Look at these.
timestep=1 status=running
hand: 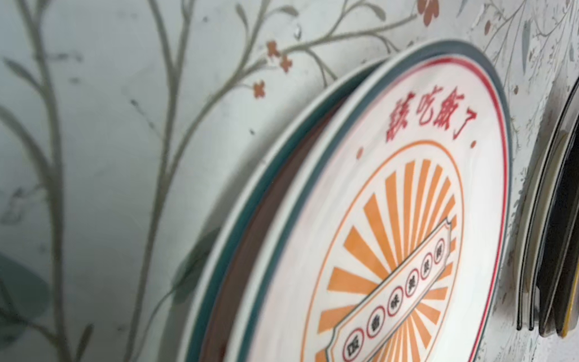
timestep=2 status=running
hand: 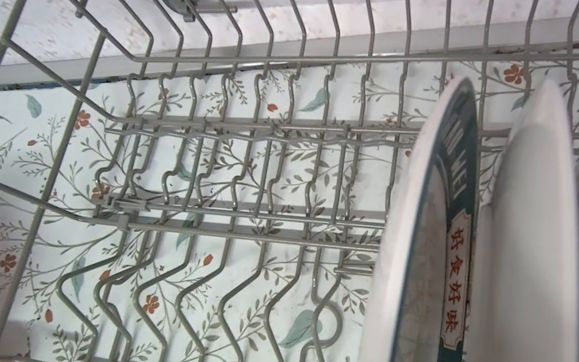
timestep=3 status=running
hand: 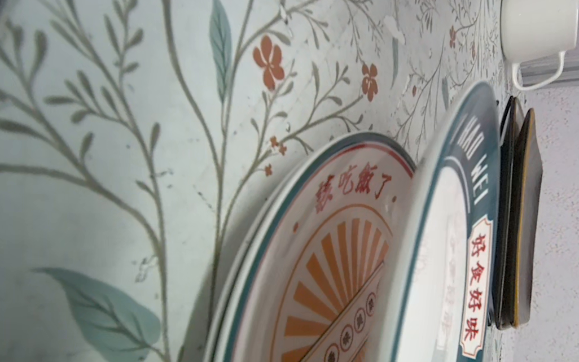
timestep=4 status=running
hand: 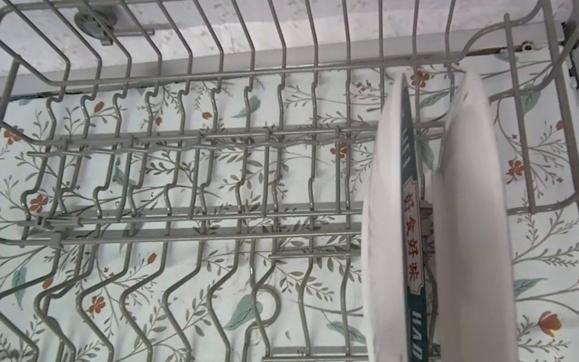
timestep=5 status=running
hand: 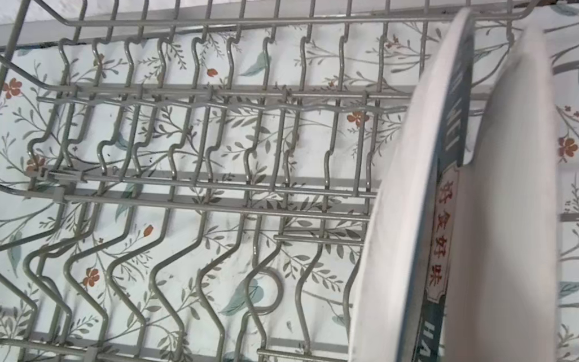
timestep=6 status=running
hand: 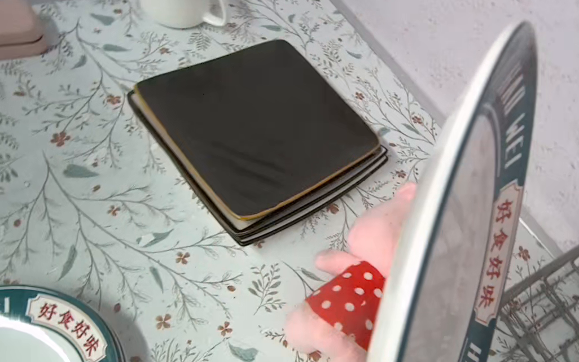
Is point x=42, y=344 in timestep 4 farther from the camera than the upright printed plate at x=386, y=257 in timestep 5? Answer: Yes
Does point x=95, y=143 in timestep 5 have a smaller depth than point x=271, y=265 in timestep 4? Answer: No
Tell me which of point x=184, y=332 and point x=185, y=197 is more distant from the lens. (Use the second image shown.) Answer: Point x=185, y=197
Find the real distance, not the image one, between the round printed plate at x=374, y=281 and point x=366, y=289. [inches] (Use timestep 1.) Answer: 0.2 inches
